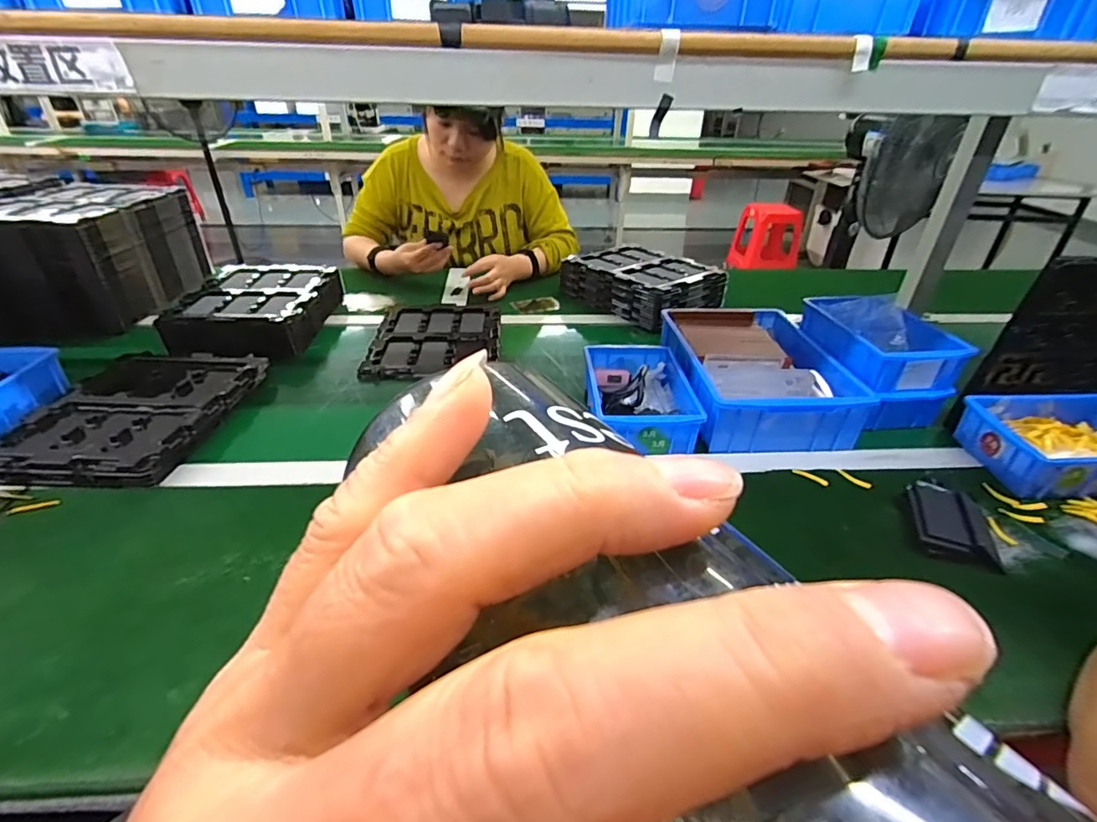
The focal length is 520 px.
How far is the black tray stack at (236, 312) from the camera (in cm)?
94.1
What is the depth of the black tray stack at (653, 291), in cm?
112.7
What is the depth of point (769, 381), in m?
0.751
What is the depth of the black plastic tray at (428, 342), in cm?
92.3
